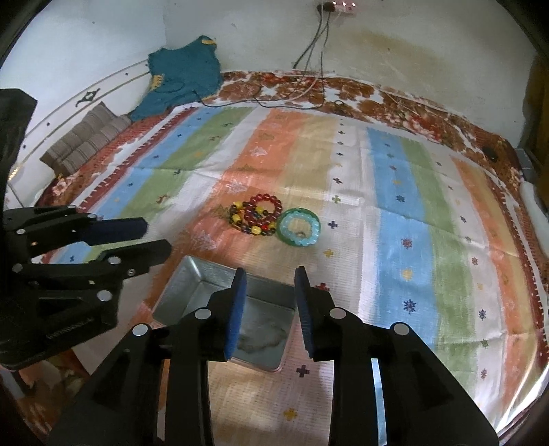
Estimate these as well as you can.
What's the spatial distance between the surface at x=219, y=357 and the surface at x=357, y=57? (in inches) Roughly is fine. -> roughly 43 inches
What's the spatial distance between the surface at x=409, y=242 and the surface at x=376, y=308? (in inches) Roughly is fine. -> roughly 6 inches
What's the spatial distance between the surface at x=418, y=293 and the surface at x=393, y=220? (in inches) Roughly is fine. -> roughly 6 inches
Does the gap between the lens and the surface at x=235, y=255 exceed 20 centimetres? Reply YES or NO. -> YES
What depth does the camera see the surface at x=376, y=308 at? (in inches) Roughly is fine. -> roughly 10 inches
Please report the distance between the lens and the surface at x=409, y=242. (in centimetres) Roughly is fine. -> roughly 32 centimetres
